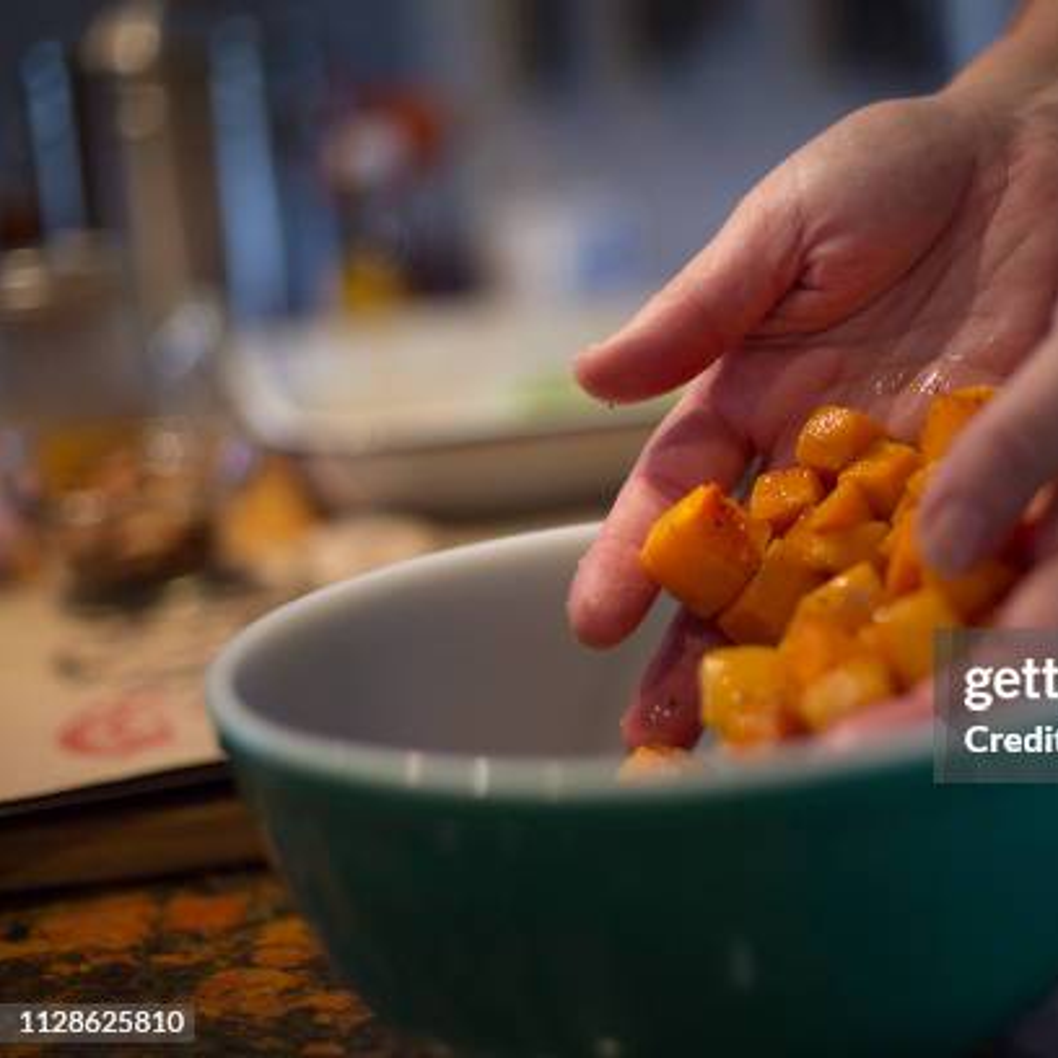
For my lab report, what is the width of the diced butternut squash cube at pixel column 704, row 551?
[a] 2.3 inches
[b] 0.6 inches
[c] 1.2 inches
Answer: c
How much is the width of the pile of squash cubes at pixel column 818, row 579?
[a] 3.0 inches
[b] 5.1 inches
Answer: a
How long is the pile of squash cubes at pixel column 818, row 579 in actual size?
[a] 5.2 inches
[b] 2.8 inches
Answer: a
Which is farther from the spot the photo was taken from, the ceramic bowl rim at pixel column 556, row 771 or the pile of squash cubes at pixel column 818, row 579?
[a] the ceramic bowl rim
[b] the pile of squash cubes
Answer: b
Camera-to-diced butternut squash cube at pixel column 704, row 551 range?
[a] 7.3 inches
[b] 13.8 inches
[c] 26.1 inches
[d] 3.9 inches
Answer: c
